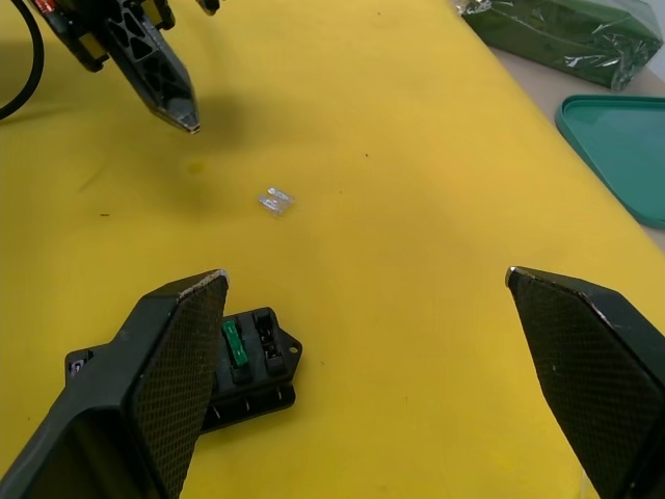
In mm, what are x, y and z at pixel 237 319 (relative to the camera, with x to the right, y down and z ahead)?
(-43, 33, 183)

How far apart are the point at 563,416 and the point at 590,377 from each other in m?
0.015

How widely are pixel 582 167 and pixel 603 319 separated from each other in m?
0.341

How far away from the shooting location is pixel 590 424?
72mm

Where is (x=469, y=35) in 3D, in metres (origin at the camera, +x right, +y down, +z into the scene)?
(0.154, -0.239, 0.457)

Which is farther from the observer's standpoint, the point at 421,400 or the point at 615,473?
the point at 421,400

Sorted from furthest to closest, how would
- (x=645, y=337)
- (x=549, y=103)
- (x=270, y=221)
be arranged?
(x=549, y=103)
(x=270, y=221)
(x=645, y=337)

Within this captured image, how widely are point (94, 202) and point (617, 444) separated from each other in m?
0.254

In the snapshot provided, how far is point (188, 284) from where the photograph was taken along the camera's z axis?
0.084 m

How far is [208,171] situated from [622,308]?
236 mm

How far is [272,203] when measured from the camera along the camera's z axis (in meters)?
0.255

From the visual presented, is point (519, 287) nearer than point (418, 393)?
Yes

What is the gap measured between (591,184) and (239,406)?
0.328 m

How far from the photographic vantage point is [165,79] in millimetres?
198

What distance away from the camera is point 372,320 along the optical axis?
0.219 meters

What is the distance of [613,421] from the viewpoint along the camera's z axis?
0.066 m

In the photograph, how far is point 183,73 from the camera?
7.90 inches

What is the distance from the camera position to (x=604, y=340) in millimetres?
68

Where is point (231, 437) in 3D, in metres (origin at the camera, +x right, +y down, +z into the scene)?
(-0.045, 0.084, 0.180)

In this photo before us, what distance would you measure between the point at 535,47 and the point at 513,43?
27mm

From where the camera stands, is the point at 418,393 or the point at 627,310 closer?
the point at 627,310

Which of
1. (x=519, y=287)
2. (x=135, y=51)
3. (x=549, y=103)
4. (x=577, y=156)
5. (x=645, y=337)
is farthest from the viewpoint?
(x=549, y=103)

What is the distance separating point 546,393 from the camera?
0.088 m
